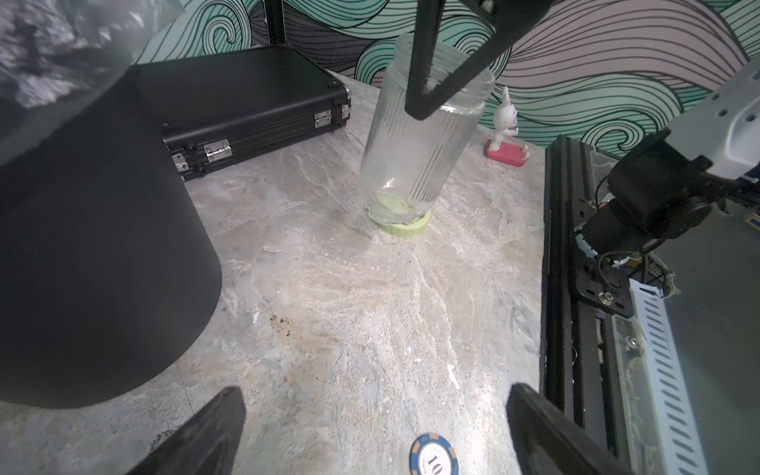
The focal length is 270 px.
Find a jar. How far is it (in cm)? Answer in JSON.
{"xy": [413, 151], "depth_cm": 20.5}
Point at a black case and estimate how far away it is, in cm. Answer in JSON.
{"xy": [230, 106], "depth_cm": 38.2}
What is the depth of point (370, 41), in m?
0.626
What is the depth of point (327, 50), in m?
0.677
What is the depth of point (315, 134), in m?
0.460
